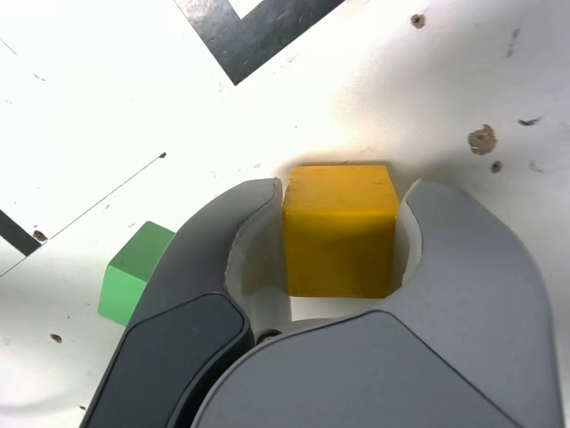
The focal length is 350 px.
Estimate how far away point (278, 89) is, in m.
0.149
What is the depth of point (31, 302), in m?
0.254
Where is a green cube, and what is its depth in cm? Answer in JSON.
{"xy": [132, 274], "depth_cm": 16.4}
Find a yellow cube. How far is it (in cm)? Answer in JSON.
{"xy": [338, 230], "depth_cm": 11.5}
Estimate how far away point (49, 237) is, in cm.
21.7
